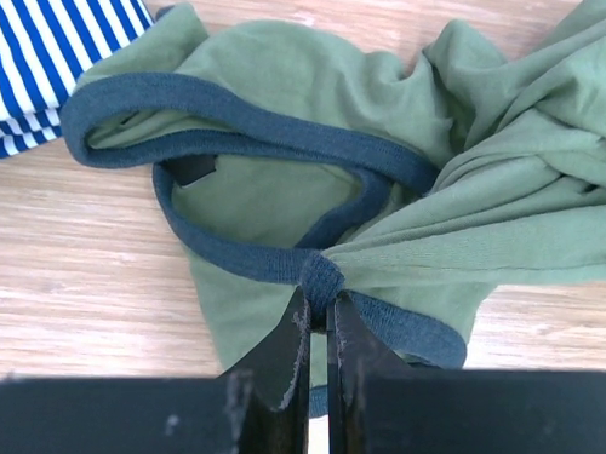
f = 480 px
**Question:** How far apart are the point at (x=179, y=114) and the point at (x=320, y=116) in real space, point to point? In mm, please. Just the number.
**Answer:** 68

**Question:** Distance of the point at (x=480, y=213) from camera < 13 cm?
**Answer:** no

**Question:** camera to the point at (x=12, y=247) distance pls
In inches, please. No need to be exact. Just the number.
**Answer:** 10

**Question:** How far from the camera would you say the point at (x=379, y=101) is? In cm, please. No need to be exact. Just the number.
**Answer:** 24

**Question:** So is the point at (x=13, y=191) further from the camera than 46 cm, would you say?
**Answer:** no

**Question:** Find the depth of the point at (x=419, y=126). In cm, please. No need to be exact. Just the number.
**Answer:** 24

